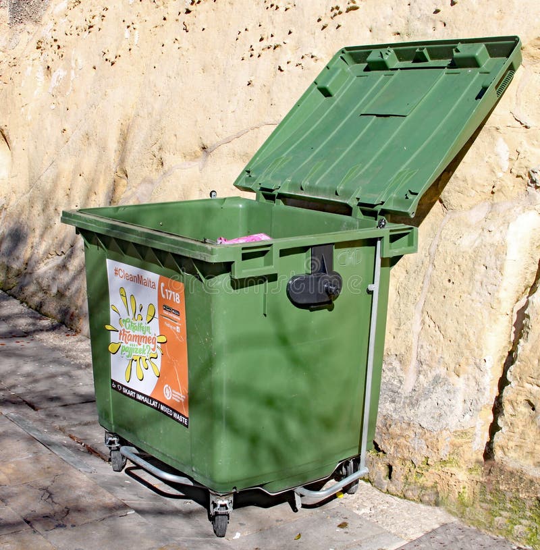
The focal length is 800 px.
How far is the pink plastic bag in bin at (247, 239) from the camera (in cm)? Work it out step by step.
Edges: (216, 242), (269, 236)
True size ≈ 26.7 cm
Apparent size = sqrt((269 - 216)^2 + (242 - 236)^2) = 53 px
Distance = focal length * true size / apparent size = 800 * 26.7 / 53 = 403.0 cm
